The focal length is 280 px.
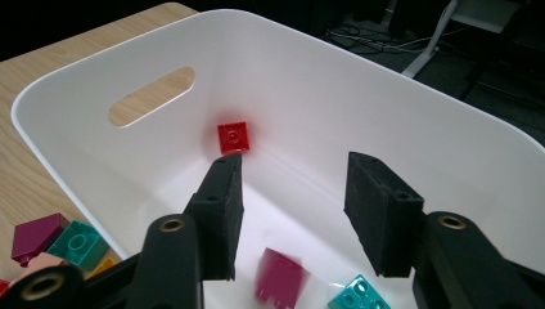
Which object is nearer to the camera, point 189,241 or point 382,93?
point 189,241

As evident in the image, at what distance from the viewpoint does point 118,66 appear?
19.4 centimetres

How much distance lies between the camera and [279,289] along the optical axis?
0.216 meters

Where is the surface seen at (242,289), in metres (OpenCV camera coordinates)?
(-0.024, 0.110, 0.228)

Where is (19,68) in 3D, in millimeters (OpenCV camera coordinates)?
(-369, -125, 406)

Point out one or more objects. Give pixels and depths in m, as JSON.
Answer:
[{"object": "magenta block", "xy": [279, 274], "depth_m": 0.220}, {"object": "teal block", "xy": [354, 294], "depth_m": 0.211}]

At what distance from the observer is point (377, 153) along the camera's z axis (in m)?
0.230

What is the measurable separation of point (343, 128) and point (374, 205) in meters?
0.167

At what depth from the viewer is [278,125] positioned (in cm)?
29.1

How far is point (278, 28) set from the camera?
0.222 metres

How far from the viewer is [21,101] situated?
0.149m

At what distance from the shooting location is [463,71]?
173.4 cm

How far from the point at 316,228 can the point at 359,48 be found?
1.823 meters

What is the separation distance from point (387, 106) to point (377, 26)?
2.161 meters

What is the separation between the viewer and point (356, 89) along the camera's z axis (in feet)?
0.686

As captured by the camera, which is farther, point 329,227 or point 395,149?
point 329,227

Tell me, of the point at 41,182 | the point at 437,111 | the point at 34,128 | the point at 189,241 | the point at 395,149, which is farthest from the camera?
the point at 41,182

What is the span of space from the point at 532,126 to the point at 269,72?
178.7 centimetres
